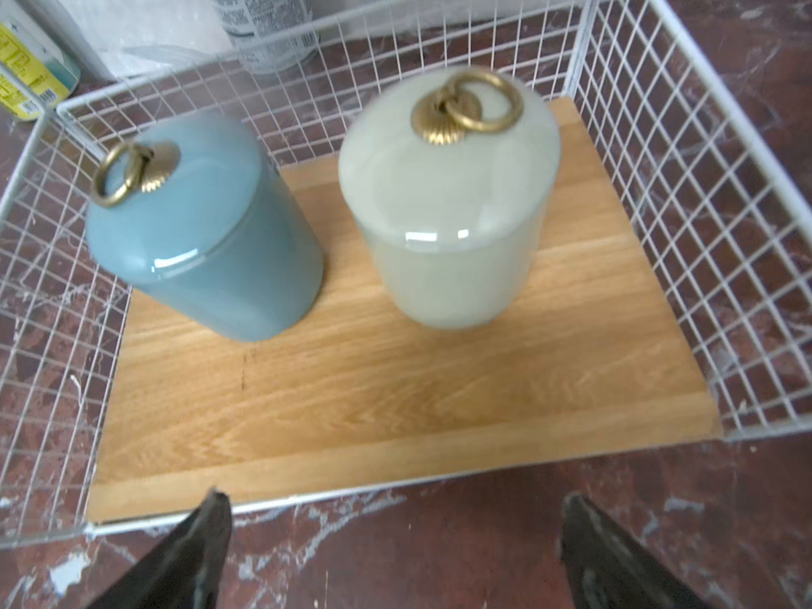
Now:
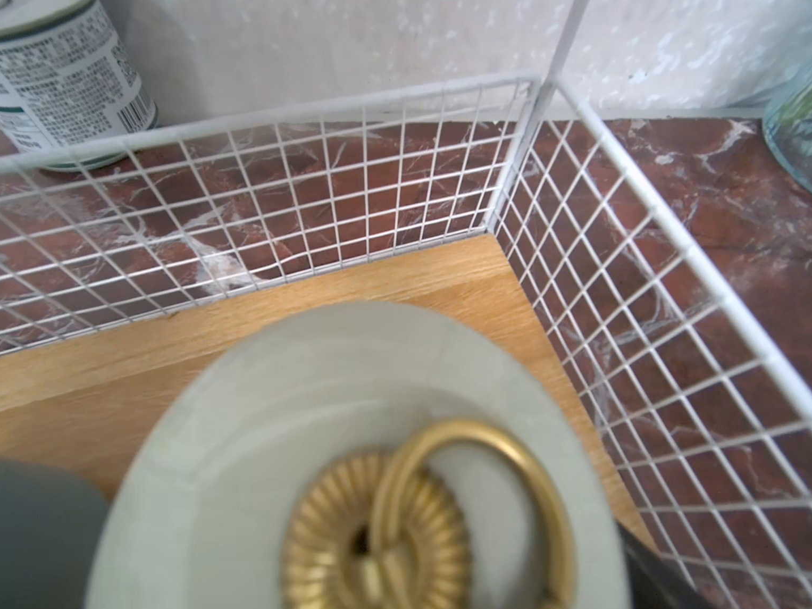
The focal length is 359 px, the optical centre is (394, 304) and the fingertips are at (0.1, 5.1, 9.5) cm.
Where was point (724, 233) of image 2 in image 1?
[802, 70]
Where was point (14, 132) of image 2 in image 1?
[245, 54]
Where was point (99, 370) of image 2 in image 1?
[303, 182]
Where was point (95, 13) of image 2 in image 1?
out of view
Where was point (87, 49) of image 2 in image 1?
out of view
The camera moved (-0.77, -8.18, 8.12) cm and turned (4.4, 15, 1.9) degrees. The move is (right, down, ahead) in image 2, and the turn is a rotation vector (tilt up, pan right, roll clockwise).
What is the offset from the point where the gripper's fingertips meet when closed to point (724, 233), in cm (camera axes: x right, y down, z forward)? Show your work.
Same point in image 1: (802, 70)
Lens distortion: small
With the camera's turn undone = (802, 70) rotated by (-4.4, -15, -1.9) degrees = (617, 140)
Disparity in x = 617 - 724 = -107 px
Pixels from centre = 617 - 394 = 223 px
Depth = (focal length * move right - pixels from centre * move ahead) / disparity = (359 * (-0.77) - 223 * 8.12) / (-107) = (-276.43 - 1810.76) / (-107) = -2087.19 / (-107) = 19.5 cm
Right of the camera: about 18.0 cm
Down from the camera: about -3.6 cm
From the fingertips = (right, down, depth) - fingertips = (18.0, -3.6, 19.5) - (0.1, 5.1, 9.5) = (17.9, -8.7, 10.0) cm
Between the fingers? no
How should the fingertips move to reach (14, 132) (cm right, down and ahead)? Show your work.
Same point in image 1: (245, 54)
Lens distortion: small
With the camera's turn undone = (245, 54) rotated by (-4.4, -15, -1.9) degrees = (121, 64)
Disparity in x = 121 - 14 = 107 px
Pixels from centre = 121 - 394 = -273 px
Depth = (focal length * move right - pixels from centre * move ahead) / disparity = (359 * (-0.77) - (-273) * 8.12) / 107 = (-276.43 - (-2216.76)) / 107 = 1940.33 / 107 = 18.1 cm
Right of the camera: about -19.2 cm
Down from the camera: about -8.1 cm
From the fingertips = (right, down, depth) - fingertips = (-19.2, -8.1, 18.1) - (0.1, 5.1, 9.5) = (-19.3, -13.2, 8.6) cm
Between the fingers? no
